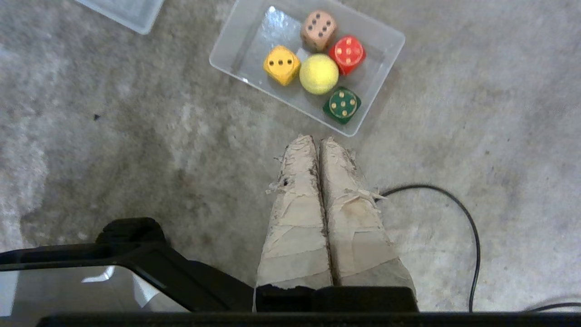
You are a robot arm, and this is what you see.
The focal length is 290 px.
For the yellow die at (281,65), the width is 5.5 centimeters.
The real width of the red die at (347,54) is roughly 5.2 centimeters.
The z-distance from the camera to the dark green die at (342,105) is 47.4 centimeters.
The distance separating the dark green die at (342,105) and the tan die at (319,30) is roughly 12.8 centimeters.
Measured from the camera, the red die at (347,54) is 46.9 centimeters away.
